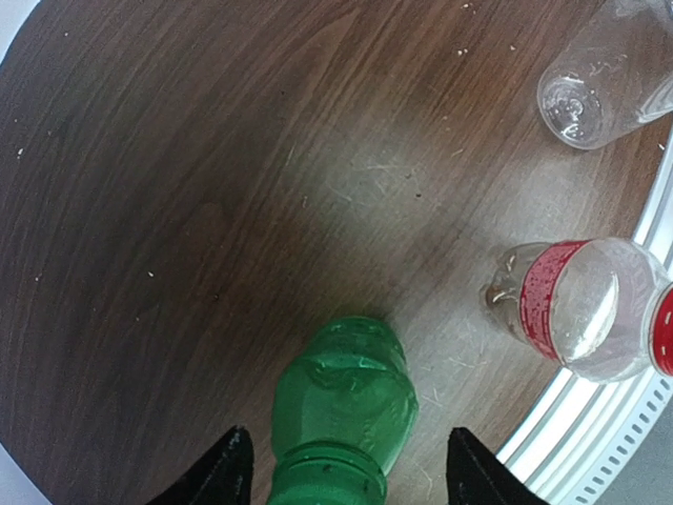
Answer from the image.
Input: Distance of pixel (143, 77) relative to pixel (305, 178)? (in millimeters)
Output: 177 millimeters
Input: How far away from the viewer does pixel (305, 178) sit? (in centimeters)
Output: 22.8 centimeters
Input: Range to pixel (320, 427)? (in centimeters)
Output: 9.9 centimeters
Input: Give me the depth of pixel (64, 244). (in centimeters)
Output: 24.8 centimeters
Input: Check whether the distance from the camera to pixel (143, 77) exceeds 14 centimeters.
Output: yes
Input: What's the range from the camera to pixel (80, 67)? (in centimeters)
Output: 24.6 centimeters
